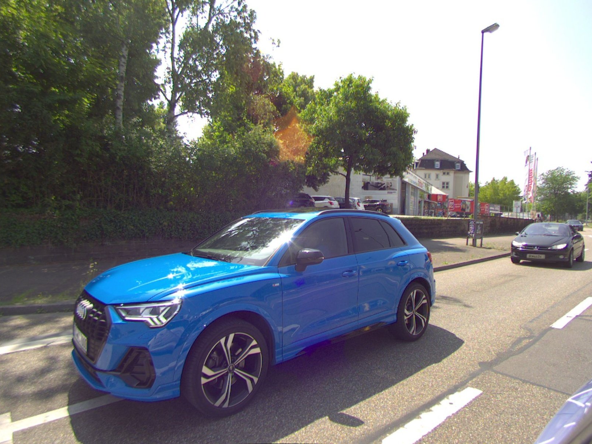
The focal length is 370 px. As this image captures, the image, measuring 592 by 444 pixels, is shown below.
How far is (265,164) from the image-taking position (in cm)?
1363

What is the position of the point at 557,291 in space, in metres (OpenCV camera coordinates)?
(5.32, 1.35, 7.67)

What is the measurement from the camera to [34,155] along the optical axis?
9.23 meters

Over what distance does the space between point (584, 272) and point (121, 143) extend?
45.0ft

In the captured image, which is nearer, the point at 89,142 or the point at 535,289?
the point at 535,289

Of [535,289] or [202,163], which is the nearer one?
[535,289]

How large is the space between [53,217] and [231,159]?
18.5ft

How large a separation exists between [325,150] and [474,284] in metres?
16.1

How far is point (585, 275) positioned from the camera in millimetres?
9868

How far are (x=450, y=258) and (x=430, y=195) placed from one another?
173ft

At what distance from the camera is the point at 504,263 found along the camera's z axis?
12204 mm

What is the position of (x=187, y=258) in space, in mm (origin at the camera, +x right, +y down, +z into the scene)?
(-1034, 337, 3479)

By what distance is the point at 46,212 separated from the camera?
9385 mm

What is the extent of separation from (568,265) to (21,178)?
15757 millimetres

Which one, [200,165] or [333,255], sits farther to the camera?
[200,165]

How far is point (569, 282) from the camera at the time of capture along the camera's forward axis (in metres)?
8.80

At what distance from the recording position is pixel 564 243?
38.3 ft

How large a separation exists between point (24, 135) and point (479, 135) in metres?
17.8

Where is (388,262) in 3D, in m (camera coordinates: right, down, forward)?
(1.05, 0.44, 4.24)

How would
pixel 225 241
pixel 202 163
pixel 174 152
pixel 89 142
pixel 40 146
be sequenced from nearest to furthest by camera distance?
pixel 225 241 → pixel 40 146 → pixel 89 142 → pixel 202 163 → pixel 174 152

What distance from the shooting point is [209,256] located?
3514 millimetres

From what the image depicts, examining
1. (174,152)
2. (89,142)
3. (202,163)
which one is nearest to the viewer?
(89,142)

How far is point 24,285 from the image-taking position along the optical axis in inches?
269
